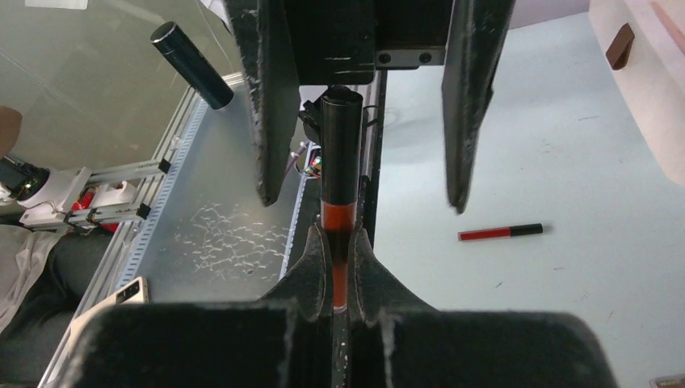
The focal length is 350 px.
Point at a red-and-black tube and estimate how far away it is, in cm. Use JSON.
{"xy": [341, 101], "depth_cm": 10.5}
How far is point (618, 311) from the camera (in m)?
0.37
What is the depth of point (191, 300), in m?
0.59
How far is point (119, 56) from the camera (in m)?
0.92
